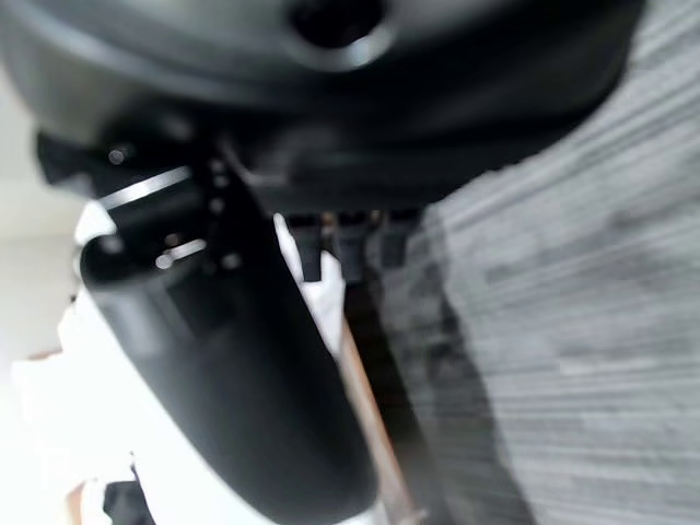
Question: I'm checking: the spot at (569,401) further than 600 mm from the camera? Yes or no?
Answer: Yes

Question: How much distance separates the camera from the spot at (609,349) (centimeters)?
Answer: Its depth is about 63.7 cm.

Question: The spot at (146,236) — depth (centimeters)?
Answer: Roughly 5.6 cm.

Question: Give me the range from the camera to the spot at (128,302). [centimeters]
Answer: Approximately 5.6 cm.

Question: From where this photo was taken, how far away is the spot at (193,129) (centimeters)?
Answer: 5.0 cm from the camera.

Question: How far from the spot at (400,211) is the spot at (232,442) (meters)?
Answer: 0.087 m or so.

